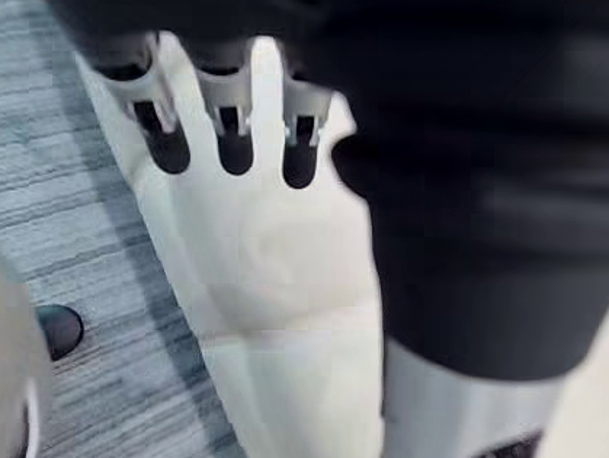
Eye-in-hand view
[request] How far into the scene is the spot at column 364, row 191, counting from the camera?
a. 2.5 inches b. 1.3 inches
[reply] a. 2.5 inches
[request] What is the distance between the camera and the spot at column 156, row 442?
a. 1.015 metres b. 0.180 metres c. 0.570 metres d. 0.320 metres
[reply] c. 0.570 metres
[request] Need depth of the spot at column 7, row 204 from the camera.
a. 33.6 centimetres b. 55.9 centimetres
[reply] b. 55.9 centimetres
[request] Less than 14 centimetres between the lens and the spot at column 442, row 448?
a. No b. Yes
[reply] b. Yes
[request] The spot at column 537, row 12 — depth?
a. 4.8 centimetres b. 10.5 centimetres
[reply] a. 4.8 centimetres
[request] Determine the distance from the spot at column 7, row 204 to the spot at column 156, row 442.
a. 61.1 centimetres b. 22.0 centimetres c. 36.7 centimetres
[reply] c. 36.7 centimetres
